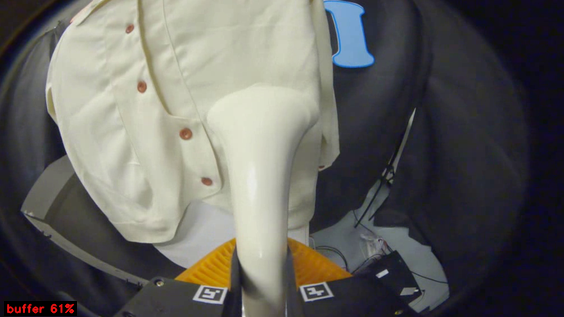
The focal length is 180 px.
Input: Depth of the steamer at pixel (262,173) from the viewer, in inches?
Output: 4.3 in
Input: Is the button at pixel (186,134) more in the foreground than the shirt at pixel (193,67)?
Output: Nope
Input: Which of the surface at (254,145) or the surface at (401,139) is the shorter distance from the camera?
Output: The surface at (254,145)
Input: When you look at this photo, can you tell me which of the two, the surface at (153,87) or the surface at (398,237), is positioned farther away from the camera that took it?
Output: The surface at (398,237)
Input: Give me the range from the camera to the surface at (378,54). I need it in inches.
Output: 17.3 in
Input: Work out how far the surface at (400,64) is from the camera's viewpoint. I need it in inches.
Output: 17.3 in
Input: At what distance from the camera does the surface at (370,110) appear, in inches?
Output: 22.2 in
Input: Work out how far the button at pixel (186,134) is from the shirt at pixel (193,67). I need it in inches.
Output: 3.3 in
